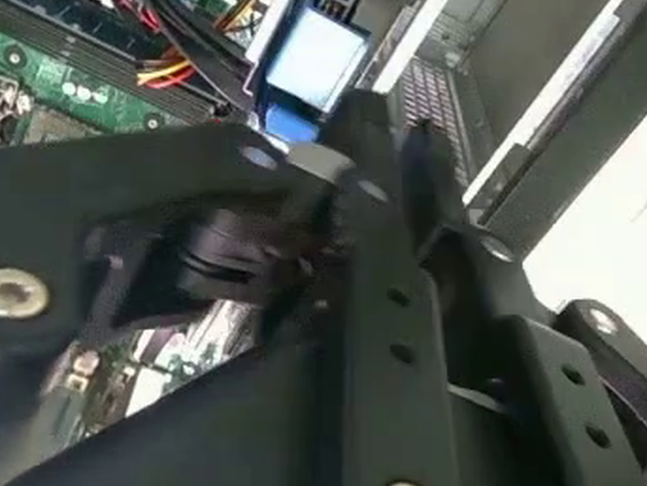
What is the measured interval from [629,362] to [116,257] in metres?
0.074

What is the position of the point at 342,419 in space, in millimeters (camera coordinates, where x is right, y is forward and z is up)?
(2, 71, -16)

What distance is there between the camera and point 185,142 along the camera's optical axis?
105 mm

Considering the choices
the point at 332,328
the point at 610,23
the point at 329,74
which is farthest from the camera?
the point at 329,74

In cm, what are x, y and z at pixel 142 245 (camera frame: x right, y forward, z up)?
(-2.3, 9.6, 0.0)

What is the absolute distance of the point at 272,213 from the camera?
0.107m

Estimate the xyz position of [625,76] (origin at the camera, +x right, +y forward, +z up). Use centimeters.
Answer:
(8.1, 19.7, 4.5)

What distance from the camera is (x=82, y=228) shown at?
81 mm

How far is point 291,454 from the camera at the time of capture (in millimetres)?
73

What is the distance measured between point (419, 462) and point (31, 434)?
3.6 centimetres

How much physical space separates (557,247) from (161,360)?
258 mm

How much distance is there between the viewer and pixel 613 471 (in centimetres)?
8.0

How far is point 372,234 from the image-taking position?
0.103 m

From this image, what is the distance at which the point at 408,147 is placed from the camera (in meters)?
0.149

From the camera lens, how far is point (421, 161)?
14.3 cm

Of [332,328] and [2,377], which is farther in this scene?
[332,328]

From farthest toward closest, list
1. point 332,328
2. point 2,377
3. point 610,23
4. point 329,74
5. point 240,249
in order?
1. point 329,74
2. point 610,23
3. point 240,249
4. point 332,328
5. point 2,377

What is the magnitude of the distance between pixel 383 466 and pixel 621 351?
0.196 feet

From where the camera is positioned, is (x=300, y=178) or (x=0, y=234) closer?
(x=0, y=234)

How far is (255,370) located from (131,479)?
0.066 feet

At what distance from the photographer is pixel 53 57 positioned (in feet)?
1.188
